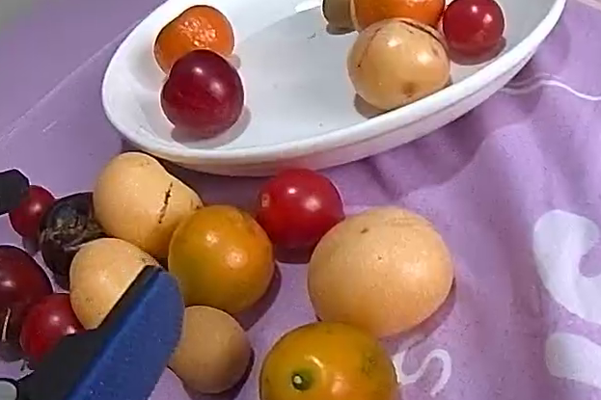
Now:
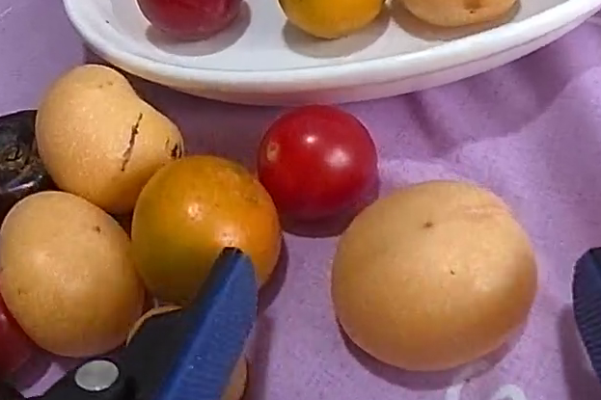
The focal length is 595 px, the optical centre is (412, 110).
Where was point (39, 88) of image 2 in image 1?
[91, 174]
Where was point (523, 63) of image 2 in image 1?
[451, 128]
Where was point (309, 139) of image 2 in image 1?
[290, 191]
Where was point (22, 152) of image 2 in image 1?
[80, 221]
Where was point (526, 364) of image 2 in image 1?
[451, 335]
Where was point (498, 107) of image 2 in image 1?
[435, 164]
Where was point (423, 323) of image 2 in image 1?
[364, 298]
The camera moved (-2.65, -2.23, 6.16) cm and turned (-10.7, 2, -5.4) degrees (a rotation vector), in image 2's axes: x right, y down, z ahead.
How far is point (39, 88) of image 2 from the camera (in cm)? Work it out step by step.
Match in image 1: (91, 174)
Lens distortion: too large to triangulate
Estimated depth ≈ 22.0 cm
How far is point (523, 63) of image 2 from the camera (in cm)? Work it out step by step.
Match in image 1: (451, 128)
Lens distortion: small
Without the rotation = (451, 128) rotated by (10.7, -2, 5.4) degrees = (434, 19)
Disparity in x = 434 - 523 = -89 px
Pixels from centre = 434 - 412 = 22 px
Depth = (focal length × move right - pixels from centre × move ahead) / disparity = (595 × (-2.65) - 22 × 6.16) / (-89) = (-1576.75 - 135.52) / (-89) = -1712.27 / (-89) = 19.2 cm
